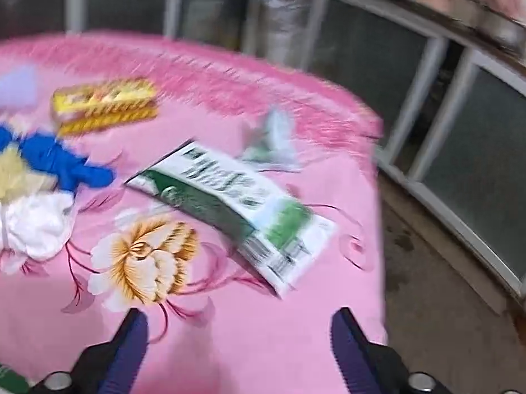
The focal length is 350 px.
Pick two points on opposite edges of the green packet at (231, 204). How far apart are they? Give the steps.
Real span: about 14.9 cm
Edges: (165, 157), (311, 262)
Span in the image = sqrt((311 - 165)^2 + (262 - 157)^2) = 180 px
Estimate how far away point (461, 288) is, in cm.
102.3
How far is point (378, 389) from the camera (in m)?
0.074
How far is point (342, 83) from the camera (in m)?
1.314
